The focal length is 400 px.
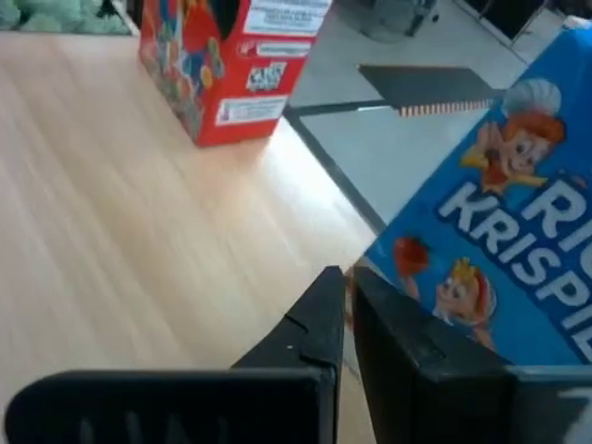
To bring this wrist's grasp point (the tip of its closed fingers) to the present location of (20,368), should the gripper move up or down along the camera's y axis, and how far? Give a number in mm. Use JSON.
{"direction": "down", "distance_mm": 21}

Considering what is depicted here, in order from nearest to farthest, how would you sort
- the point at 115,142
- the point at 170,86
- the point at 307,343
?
the point at 307,343
the point at 115,142
the point at 170,86

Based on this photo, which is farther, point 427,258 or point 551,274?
point 427,258

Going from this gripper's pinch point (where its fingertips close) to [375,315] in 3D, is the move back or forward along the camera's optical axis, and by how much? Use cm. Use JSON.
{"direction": "back", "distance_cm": 3.1}

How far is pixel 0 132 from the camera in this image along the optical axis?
0.157m

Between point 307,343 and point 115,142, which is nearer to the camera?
point 307,343

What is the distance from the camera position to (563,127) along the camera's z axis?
0.234 ft

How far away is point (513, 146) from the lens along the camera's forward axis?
0.263 ft

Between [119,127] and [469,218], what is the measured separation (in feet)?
0.501

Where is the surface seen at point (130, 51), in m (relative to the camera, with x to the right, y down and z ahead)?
(-0.087, -0.089, 0.214)

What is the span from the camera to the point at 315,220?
18.6 centimetres

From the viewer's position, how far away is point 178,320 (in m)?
0.136

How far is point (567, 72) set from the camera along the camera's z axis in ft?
0.225

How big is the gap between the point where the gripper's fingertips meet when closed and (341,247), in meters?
0.073

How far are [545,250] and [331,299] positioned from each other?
45mm

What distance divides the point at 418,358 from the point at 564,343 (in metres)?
0.040

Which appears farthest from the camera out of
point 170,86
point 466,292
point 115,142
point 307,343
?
point 170,86

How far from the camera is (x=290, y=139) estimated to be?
0.709ft

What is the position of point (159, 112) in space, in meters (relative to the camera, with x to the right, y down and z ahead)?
(-0.064, -0.052, 0.194)

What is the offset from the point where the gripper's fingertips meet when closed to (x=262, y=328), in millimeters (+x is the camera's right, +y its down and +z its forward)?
(-29, 20, 36)

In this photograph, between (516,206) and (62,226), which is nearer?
(516,206)

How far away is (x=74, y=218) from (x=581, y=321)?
153mm

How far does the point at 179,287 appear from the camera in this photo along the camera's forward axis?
0.470ft

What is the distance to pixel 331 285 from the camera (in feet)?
0.298

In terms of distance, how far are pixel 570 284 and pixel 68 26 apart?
26.9 cm

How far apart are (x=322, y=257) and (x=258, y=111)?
0.073 m

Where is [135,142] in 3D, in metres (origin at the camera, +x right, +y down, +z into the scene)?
(-0.069, -0.034, 0.177)
